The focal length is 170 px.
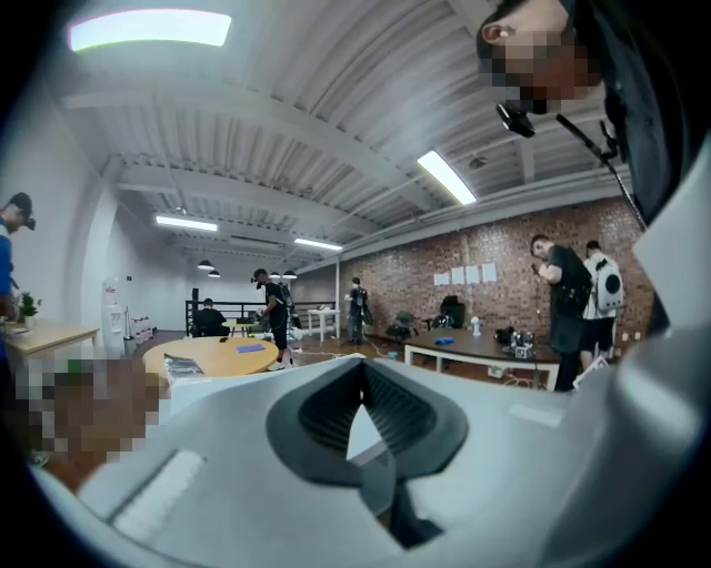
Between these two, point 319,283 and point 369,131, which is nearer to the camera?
point 369,131

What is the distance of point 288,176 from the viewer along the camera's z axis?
218.0cm

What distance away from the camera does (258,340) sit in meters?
1.320

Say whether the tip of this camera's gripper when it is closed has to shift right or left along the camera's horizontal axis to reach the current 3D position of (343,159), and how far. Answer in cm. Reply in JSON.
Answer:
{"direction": "left", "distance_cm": 12.6}

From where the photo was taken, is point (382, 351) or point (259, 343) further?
point (382, 351)

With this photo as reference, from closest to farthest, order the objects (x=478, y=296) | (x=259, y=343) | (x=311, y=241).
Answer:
(x=259, y=343)
(x=478, y=296)
(x=311, y=241)

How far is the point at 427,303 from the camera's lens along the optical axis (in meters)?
3.065

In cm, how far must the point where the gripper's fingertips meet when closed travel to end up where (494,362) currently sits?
118.3

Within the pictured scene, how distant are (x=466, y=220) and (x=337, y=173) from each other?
7.554 ft

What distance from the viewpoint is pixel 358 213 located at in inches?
134.65

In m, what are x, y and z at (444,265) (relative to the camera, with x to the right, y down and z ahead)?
(1.665, -0.217, 2.854)

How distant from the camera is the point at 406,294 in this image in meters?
3.453

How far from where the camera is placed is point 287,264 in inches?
201.27

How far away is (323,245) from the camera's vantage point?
3.764 meters

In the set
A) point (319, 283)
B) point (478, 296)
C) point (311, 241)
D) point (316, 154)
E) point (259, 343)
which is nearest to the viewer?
point (259, 343)

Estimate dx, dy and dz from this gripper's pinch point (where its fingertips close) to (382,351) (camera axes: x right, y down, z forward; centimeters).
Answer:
(53.4, 138.3, 294.0)

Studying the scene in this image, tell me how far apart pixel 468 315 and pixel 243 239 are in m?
5.271

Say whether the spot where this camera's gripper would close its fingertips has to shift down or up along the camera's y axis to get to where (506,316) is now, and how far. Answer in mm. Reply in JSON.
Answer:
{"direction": "down", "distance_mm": 551}

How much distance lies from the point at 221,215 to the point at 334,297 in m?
3.686

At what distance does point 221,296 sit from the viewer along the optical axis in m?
4.022

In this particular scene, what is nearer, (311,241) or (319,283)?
(311,241)

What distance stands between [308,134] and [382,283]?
3.310 metres

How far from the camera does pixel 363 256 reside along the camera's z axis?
14.982ft

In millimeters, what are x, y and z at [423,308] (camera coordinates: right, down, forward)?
(1357, 623, 3104)

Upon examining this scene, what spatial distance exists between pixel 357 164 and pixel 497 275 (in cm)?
259.0

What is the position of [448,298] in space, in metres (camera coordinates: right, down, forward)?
(1.600, 0.371, 2.622)

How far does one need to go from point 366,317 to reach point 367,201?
2.462m
